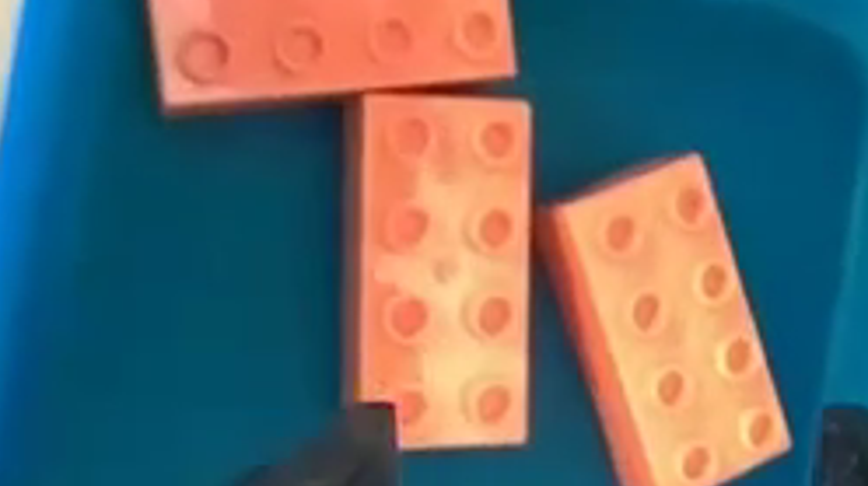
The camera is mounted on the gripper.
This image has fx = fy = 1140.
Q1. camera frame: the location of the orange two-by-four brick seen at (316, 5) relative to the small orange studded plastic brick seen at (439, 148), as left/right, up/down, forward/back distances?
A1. left 2.1 cm; up 2.4 cm; back 0.8 cm

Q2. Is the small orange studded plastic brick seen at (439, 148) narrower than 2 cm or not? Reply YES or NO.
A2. NO

